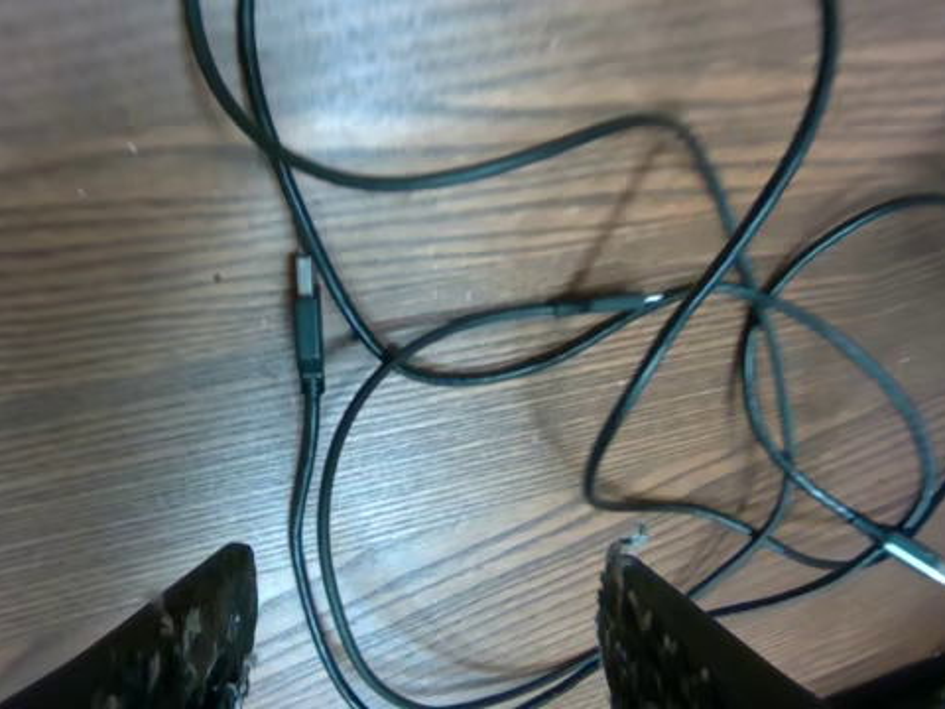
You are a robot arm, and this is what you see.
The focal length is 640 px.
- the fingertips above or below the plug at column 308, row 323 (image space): below
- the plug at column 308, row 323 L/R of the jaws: left
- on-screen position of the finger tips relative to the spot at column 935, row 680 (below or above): above
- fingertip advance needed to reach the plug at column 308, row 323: 4.9 in
